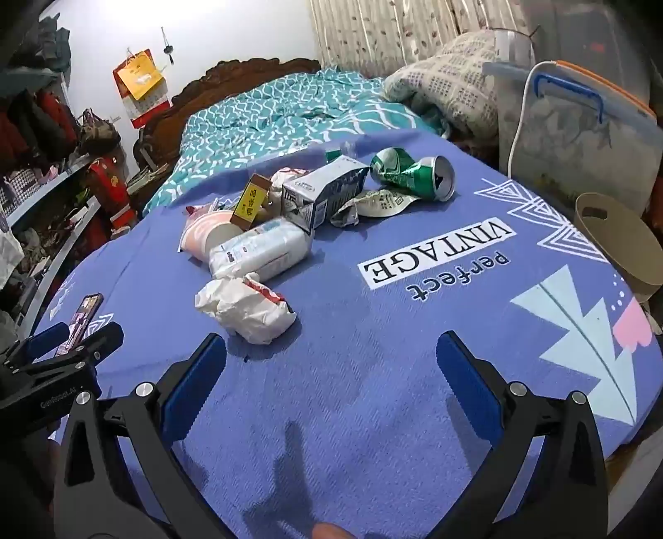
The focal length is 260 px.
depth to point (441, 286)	193 millimeters
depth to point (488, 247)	211 millimeters
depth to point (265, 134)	906 millimeters
